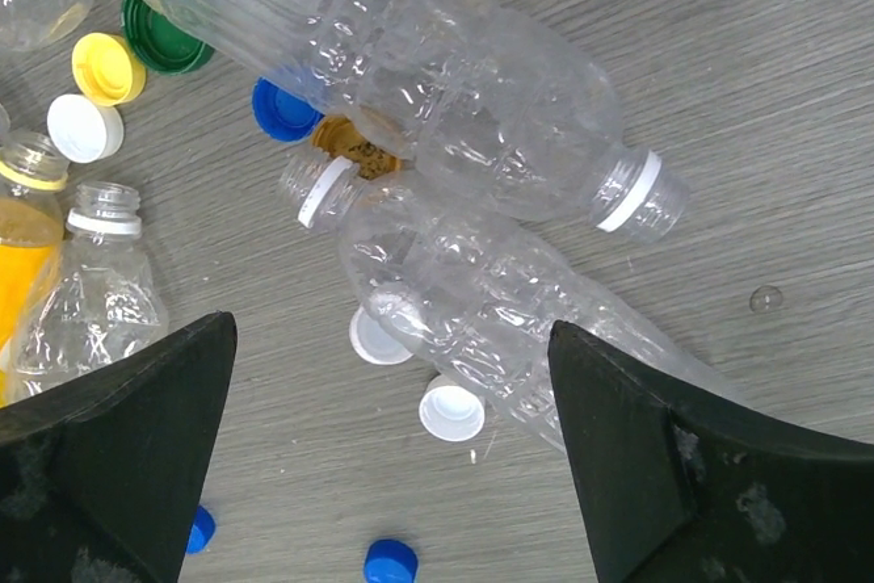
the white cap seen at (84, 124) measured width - 34 millimeters
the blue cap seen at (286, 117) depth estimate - 247 millimeters
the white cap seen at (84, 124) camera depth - 259 millimeters
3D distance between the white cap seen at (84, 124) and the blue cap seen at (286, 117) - 96 millimeters
